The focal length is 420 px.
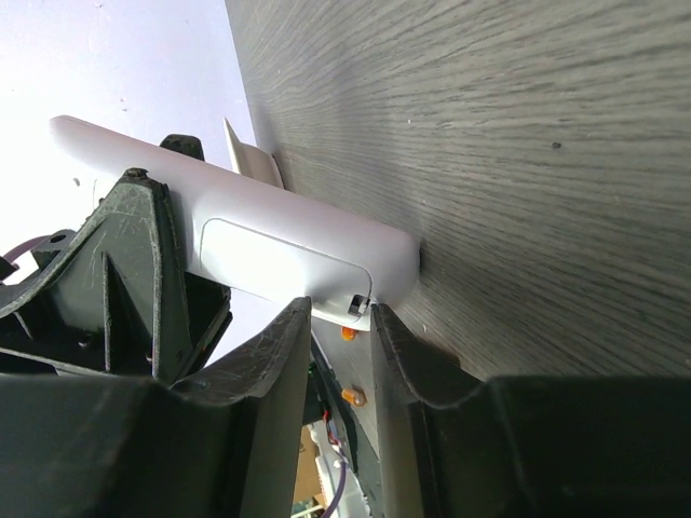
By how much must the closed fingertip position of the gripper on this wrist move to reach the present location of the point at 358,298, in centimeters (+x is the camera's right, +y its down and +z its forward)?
(0.7, -0.4, -0.5)

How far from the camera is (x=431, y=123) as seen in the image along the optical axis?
0.398ft

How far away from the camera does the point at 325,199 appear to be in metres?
0.277

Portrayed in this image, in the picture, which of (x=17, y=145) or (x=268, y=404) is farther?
(x=17, y=145)

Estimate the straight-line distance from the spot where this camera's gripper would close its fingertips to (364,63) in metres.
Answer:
0.092

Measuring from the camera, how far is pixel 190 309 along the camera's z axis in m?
0.189

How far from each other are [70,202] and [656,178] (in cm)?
16.5

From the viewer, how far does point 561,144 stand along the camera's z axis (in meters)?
0.078

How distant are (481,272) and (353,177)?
105 millimetres

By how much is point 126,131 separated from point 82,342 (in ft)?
1.709

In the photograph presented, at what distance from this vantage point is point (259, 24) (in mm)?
349

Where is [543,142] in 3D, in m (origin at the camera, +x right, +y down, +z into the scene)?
(0.038, -0.023, 0.082)

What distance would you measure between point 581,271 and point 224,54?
2.069ft

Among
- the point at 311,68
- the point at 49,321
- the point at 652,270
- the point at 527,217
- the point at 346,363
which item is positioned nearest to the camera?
the point at 652,270

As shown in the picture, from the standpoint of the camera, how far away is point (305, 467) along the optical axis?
38.34 inches

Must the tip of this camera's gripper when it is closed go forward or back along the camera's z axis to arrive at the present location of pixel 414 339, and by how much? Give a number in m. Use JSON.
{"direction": "back", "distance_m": 0.044}

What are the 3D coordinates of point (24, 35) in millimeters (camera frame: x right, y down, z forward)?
(-407, -282, 528)

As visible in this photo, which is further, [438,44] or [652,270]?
[438,44]

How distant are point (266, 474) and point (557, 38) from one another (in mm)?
90

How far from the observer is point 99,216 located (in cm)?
13.5

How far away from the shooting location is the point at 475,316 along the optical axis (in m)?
0.125

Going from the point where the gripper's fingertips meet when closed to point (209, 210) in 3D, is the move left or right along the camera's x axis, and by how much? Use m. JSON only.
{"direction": "left", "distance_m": 0.042}

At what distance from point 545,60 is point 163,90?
625 millimetres

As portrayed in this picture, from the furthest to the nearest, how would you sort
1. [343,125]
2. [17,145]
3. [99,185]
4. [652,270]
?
[17,145] → [343,125] → [99,185] → [652,270]

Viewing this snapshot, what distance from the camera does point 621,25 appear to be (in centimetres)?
6.2

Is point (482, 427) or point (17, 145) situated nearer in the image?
point (482, 427)

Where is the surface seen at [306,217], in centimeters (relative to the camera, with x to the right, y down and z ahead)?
(-1.4, -1.4, 14.0)
